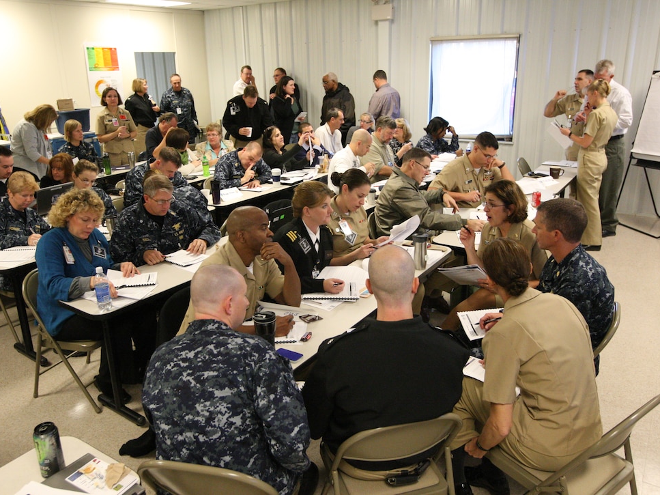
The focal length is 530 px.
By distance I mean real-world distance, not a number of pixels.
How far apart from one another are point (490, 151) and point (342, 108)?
477 centimetres

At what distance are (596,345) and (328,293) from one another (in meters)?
1.43

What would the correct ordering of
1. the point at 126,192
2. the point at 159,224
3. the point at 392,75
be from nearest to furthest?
the point at 159,224 → the point at 126,192 → the point at 392,75

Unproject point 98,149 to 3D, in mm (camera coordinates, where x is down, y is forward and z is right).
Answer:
(-1270, 6886, -3012)

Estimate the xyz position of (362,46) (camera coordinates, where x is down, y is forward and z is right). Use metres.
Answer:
(-3.42, 9.08, 0.54)

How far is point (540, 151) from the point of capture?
26.3ft

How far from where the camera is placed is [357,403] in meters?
1.87

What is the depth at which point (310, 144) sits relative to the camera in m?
7.06

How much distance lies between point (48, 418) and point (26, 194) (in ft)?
5.64

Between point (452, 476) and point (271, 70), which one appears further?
point (271, 70)

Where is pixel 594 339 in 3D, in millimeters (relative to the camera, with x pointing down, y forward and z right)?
(467, 2734, 1343)

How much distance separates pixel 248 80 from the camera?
32.2 feet

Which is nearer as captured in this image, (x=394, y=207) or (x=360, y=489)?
(x=360, y=489)

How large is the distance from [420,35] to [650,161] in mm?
3878

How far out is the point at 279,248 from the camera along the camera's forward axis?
287 cm

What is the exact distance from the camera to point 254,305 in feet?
9.64

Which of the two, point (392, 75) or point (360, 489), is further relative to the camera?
point (392, 75)

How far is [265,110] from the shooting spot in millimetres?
8333

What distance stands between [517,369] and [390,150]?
494 cm

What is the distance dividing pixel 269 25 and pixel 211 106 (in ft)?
7.21

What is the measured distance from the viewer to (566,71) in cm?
752

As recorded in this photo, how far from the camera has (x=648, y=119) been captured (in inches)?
264

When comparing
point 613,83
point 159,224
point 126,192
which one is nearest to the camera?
point 159,224
